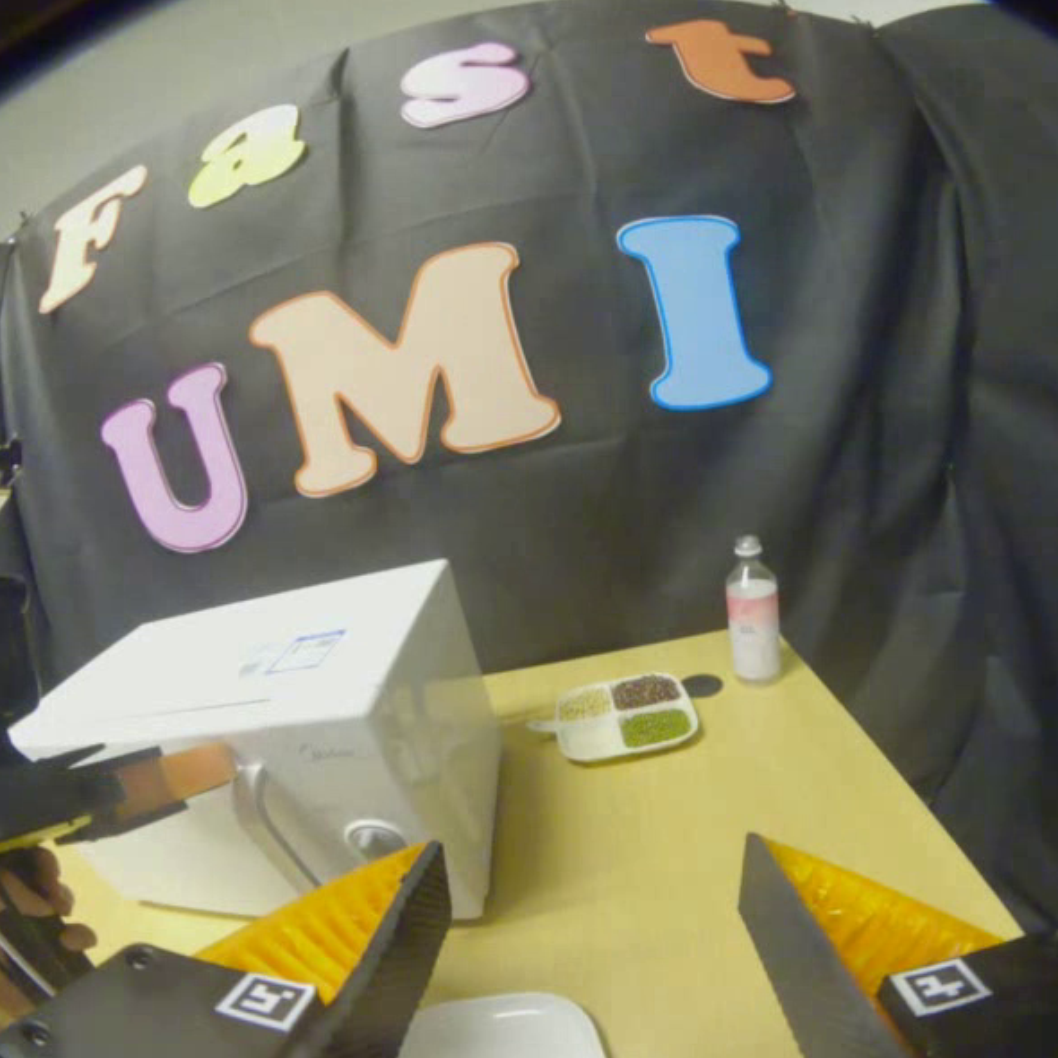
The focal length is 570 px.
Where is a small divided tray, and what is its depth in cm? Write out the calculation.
Pixel: (623, 714)
Opposite edges: (552, 732), (695, 705)
Size in pixels = √((695 - 552)² + (732 - 705)²) = 146 px
Actual size ≈ 16.6 cm
Depth = focal length × actual size / size in pixels = 570 × 16.6 / 146 = 64.8 cm
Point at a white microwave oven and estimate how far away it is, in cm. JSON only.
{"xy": [296, 743], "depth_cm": 30.3}
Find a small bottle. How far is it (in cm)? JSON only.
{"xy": [752, 610], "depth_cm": 62.1}
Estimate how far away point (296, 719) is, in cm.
29.9
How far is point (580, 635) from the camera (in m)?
0.815
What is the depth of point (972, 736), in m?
0.793
